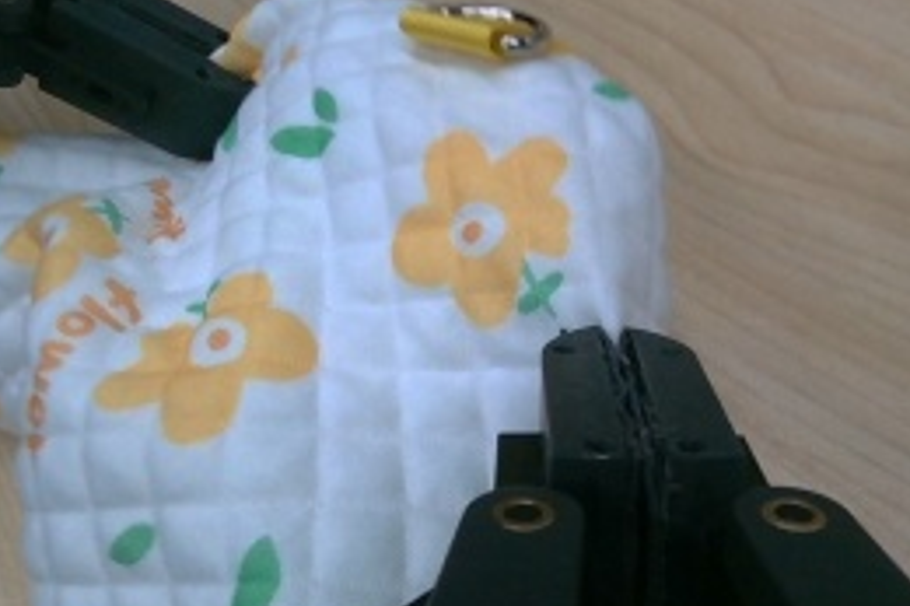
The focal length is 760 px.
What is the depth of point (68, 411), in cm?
9.9
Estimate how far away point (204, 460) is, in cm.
9.2
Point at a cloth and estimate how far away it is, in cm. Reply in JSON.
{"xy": [243, 331], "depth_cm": 9.8}
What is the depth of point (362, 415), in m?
0.096
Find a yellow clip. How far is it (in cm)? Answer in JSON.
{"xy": [491, 33], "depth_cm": 12.5}
